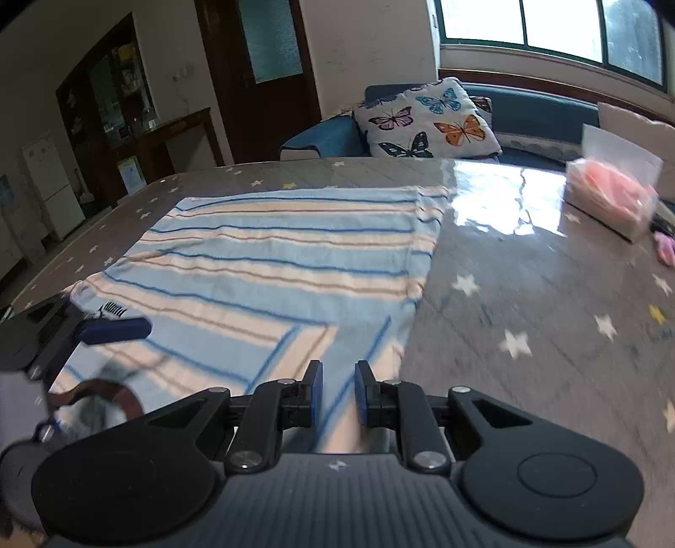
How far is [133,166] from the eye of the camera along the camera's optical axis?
3.569 metres

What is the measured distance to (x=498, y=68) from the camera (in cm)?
155.8

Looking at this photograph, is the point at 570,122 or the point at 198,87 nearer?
the point at 570,122

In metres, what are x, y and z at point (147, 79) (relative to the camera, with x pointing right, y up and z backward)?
(-1.732, 1.966, -1.998)

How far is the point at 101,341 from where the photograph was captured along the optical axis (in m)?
0.166

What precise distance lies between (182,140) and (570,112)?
2.943 meters

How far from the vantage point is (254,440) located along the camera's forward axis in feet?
0.220

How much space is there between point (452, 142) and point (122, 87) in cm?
331.0

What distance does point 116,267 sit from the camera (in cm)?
37.3

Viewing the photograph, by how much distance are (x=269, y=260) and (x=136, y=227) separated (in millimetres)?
356

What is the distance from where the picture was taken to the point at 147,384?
0.210 meters

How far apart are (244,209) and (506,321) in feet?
1.220

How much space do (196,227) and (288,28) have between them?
2342mm

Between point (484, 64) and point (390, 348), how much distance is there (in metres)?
2.369

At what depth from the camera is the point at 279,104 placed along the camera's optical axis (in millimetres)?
2038

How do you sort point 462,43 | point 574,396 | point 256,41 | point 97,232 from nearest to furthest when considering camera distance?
1. point 574,396
2. point 97,232
3. point 462,43
4. point 256,41

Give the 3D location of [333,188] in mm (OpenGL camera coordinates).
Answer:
(-3, 150, -431)

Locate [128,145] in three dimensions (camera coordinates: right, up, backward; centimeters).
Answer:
(-145.8, 103.8, -167.3)

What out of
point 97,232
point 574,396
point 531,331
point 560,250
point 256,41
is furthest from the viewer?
point 256,41

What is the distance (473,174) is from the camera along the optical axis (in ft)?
1.337

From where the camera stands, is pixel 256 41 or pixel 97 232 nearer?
pixel 97 232

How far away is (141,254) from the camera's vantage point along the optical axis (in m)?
0.379

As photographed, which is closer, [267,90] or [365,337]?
[365,337]
